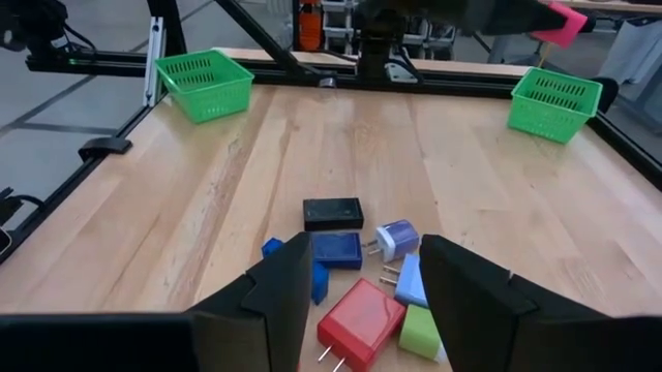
If a box is put right beside the smooth pink plug block at [560, 36] on its right-hand side in the picture, is it horizontally closer to the blue block at [336, 247] than the smooth pink plug block at [560, 36] is?
A. yes B. no
B
If the smooth pink plug block at [560, 36] had been mistakenly moved to exactly where the red plug adapter is, which way would it need to go back in the image, left or right?
A. right B. left
A
If the photo were a map with north at the top, would the blue block at [336, 247] be south of the smooth pink plug block at [560, 36]?
A. no B. yes
B
